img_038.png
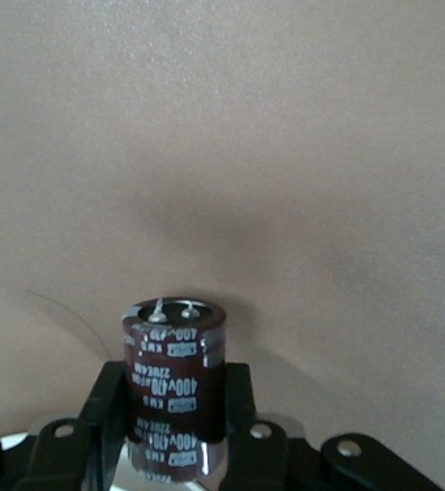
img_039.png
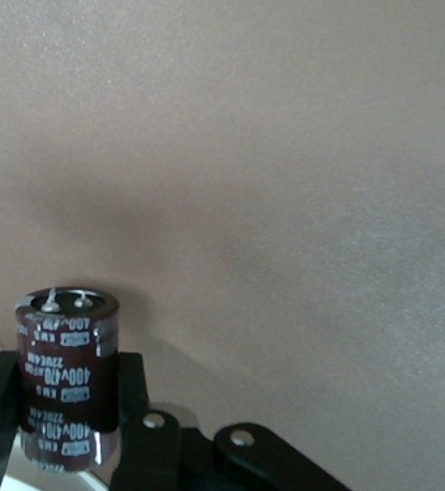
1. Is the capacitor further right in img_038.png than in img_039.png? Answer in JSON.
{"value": "yes"}
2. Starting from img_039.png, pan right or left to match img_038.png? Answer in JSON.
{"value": "left"}
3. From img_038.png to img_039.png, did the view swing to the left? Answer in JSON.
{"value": "no"}
